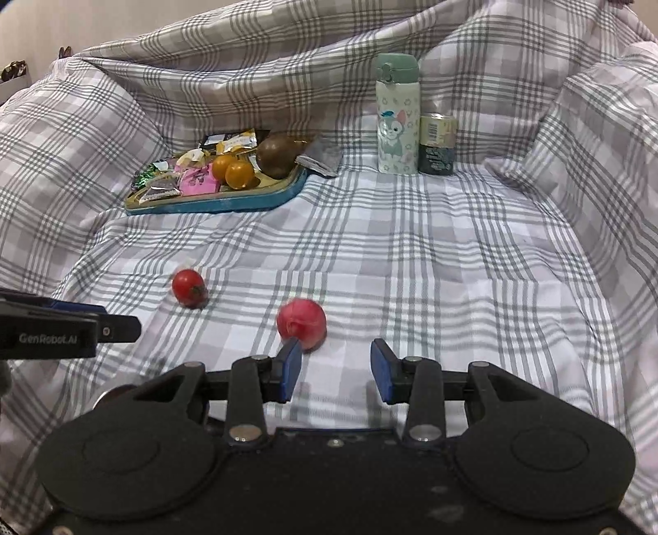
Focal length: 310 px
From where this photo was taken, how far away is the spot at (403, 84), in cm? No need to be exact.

Its depth is about 35cm.

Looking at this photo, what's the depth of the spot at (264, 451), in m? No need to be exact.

0.05m.

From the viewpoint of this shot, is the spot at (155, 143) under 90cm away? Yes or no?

Yes.

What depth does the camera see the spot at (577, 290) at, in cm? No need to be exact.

Depth: 24cm.

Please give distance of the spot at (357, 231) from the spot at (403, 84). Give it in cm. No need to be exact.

22cm

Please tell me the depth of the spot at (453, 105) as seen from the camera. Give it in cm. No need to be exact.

Its depth is about 40cm.

